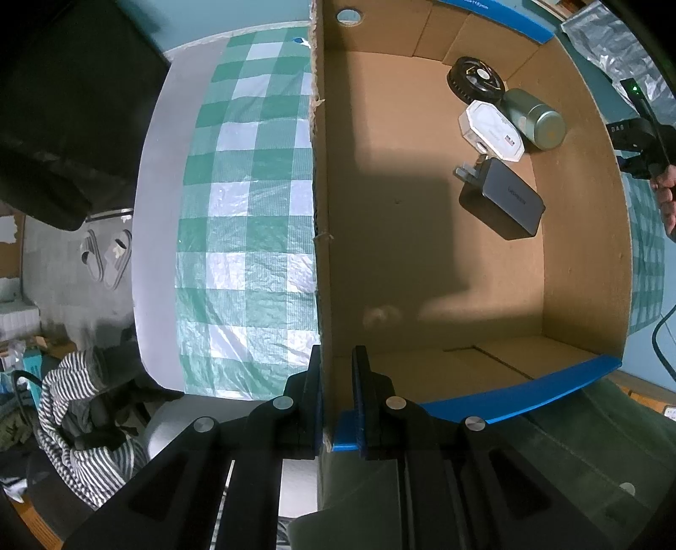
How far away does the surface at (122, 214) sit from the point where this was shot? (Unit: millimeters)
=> ~837 millimeters
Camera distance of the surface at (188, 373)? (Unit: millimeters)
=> ~199 millimeters
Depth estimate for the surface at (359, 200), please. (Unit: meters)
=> ~0.194 meters
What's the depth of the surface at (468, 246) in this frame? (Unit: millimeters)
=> ~198 millimeters
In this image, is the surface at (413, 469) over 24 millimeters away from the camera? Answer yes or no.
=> yes
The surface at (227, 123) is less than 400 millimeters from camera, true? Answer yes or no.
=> yes
